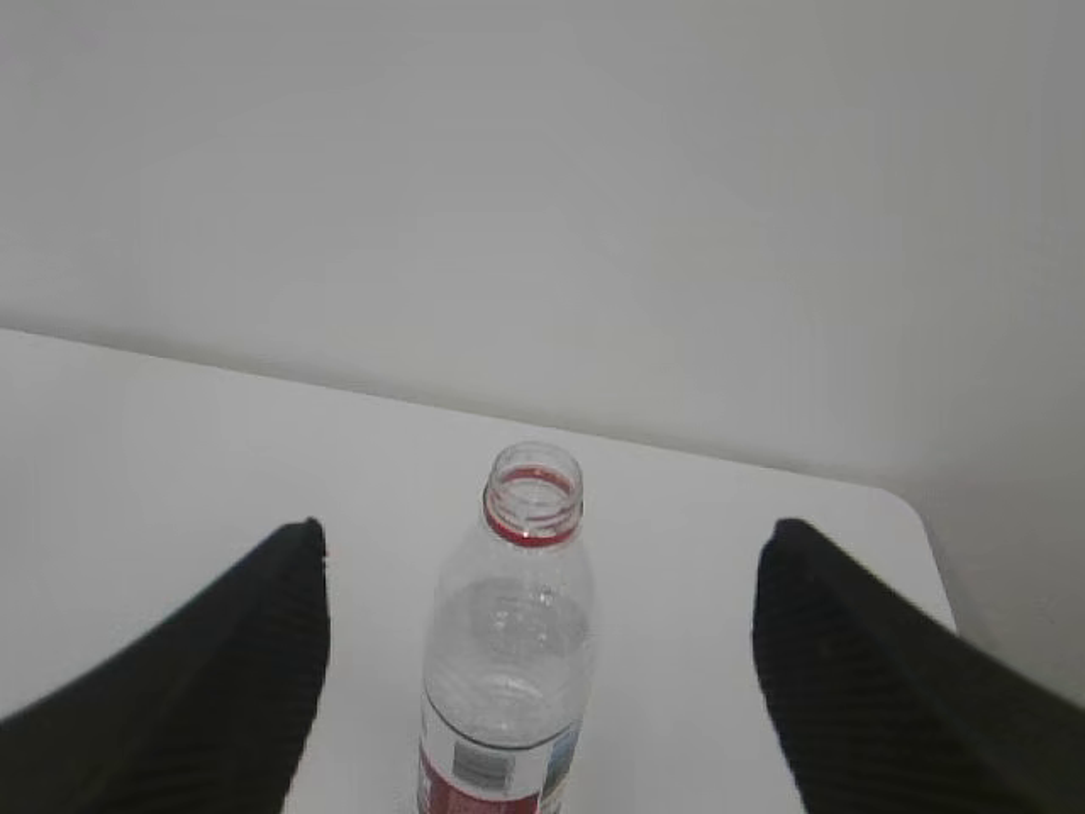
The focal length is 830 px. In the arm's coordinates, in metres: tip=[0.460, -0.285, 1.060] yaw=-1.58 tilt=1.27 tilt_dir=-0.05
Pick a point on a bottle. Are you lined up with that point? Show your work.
Bottle: pixel (511, 645)
Going straight down, the gripper lands: below the image
Error right in the image ≈ 0.015 m
Error up in the image ≈ 0.077 m
Image right, in the arm's axes = (cos(yaw), sin(yaw)) = (cos(-1.58), sin(-1.58)) = (-0.009, -1.000)
Image up, in the arm's axes = (-sin(yaw), cos(yaw)) = (1.000, -0.009)
Move = error right · image right + error up · image up = 0.015 · (-0.009, -1.000) + 0.077 · (1.000, -0.009) = (0.077, -0.016) m
New position = tip + move = (0.460, -0.285) + (0.077, -0.016) = (0.537, -0.301) m
Length of the move = √(0.077² + (-0.016)²) = 0.079 m
Lined up (within 0.02 m)? 0.079 ≥ 0.02, so no
